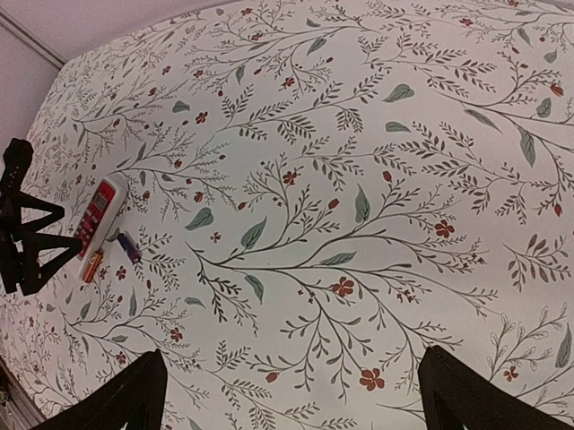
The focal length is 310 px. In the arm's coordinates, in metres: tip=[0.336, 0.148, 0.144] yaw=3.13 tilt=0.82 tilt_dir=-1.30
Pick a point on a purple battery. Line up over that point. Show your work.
Purple battery: at (124, 241)
Where the gripper would land: (343, 340)
Error right in the image: about -0.232 m
Error up in the image: about 0.096 m
Image right, in the arm's axes = (cos(yaw), sin(yaw)) = (cos(3.13), sin(3.13)) = (-1.000, 0.012)
Image up, in the arm's axes = (-sin(yaw), cos(yaw)) = (-0.012, -1.000)
Move = error right * image right + error up * image up = -0.232 * (-1.000, 0.012) + 0.096 * (-0.012, -1.000) = (0.231, -0.099) m
Target = tip + move = (0.336, 0.148) + (0.231, -0.099) = (0.567, 0.049) m
Distance to move = sqrt(0.231^2 + (-0.099)^2) = 0.251 m
Lined up to begin with (within 0.02 m)? 0.251 >= 0.02, so no
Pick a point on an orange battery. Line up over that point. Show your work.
Orange battery: at (99, 255)
Where the gripper would land: (343, 340)
Error right in the image: about -0.283 m
Error up in the image: about 0.083 m
Image right, in the arm's axes = (cos(yaw), sin(yaw)) = (cos(3.13), sin(3.13)) = (-1.000, 0.012)
Image up, in the arm's axes = (-sin(yaw), cos(yaw)) = (-0.012, -1.000)
Move = error right * image right + error up * image up = -0.283 * (-1.000, 0.012) + 0.083 * (-0.012, -1.000) = (0.282, -0.086) m
Target = tip + move = (0.336, 0.148) + (0.282, -0.086) = (0.618, 0.062) m
Distance to move = sqrt(0.282^2 + (-0.086)^2) = 0.295 m
Lined up to begin with (within 0.02 m)? 0.295 >= 0.02, so no
